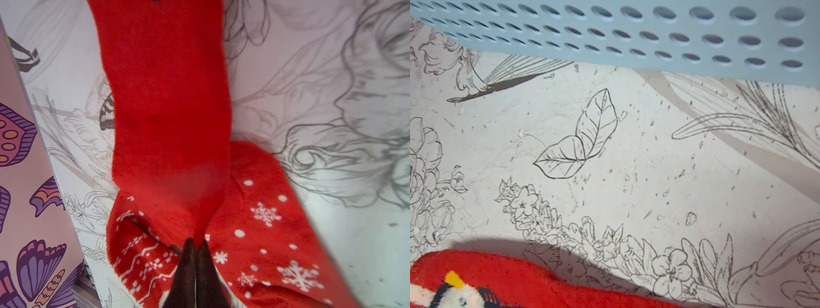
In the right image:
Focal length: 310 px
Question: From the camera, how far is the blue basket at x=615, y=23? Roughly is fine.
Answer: About 14 centimetres.

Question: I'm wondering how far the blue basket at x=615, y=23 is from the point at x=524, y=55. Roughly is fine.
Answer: About 13 centimetres.

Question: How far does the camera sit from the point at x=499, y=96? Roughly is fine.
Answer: About 25 centimetres.

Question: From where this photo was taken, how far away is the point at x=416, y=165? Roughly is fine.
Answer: About 28 centimetres.

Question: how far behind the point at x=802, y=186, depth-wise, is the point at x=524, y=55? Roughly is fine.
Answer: About 12 centimetres.

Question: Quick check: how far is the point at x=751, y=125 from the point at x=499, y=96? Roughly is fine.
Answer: About 19 centimetres.

